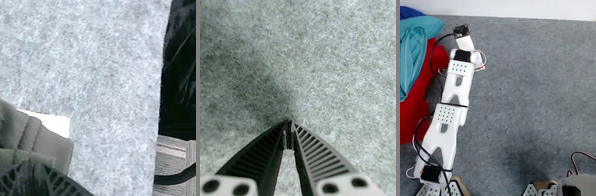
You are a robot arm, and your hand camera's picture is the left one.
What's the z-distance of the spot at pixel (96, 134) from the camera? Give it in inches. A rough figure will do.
7in
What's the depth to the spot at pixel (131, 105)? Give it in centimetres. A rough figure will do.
20cm
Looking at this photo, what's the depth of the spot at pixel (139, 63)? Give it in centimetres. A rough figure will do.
22cm
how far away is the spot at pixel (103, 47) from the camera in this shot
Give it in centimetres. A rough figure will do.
21cm
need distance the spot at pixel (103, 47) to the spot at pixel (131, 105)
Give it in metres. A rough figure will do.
0.05m
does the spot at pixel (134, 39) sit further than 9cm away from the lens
yes
